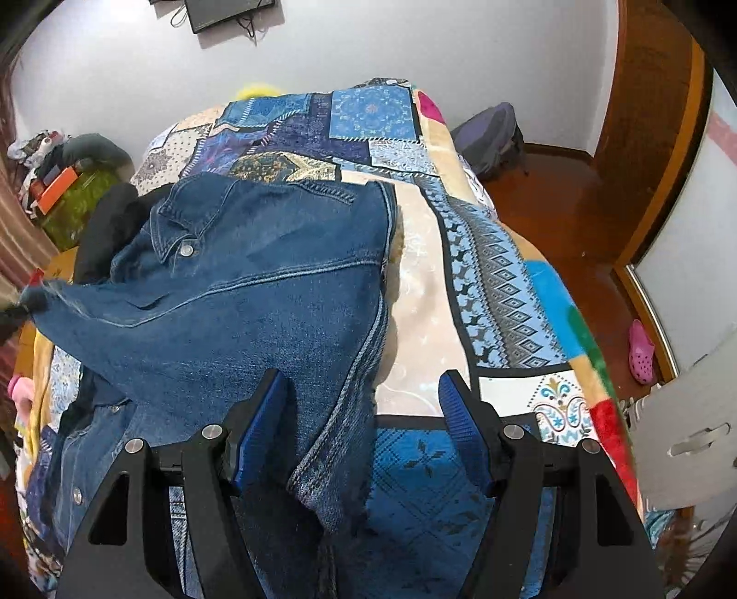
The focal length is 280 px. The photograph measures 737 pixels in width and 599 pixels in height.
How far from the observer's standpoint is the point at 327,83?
1061mm

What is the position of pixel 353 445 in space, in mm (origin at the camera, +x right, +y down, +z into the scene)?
(-2, 64, 119)

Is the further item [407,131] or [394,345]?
[407,131]

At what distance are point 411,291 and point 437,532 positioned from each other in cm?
15.3

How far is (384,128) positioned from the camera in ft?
1.778

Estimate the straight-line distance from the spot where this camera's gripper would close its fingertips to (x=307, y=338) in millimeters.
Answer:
35

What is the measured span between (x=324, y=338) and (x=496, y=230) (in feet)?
0.717

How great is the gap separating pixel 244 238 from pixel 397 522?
0.893 ft

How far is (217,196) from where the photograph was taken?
28.1 centimetres

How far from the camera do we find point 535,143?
1.343 m

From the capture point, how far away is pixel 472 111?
1.207 meters

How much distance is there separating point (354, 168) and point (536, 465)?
1.471 ft

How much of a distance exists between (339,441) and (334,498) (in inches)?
1.05

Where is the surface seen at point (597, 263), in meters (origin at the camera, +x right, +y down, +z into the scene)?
(1.024, -0.183, 0.888)

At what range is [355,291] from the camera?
0.157m

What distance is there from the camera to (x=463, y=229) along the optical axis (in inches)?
9.53

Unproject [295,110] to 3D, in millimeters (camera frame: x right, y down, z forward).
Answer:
(-144, -447, 526)

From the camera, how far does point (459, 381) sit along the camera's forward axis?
0.101m

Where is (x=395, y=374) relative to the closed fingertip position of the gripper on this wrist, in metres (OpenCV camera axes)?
(0.020, 0.002, 0.025)

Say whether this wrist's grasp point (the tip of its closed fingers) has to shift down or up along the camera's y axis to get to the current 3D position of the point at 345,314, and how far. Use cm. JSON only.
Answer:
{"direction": "up", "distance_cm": 3.2}

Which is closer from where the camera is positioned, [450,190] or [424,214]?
[424,214]

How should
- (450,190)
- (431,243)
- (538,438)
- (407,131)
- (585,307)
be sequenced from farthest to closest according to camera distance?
(585,307) → (407,131) → (450,190) → (431,243) → (538,438)

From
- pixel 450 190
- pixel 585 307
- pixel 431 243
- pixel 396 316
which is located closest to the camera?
pixel 396 316

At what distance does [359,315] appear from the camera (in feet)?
0.494

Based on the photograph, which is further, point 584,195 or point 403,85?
point 584,195

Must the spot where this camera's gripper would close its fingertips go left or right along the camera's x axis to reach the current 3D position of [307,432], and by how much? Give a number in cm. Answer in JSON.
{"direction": "left", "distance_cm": 2.3}

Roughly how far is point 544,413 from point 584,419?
3.3 cm
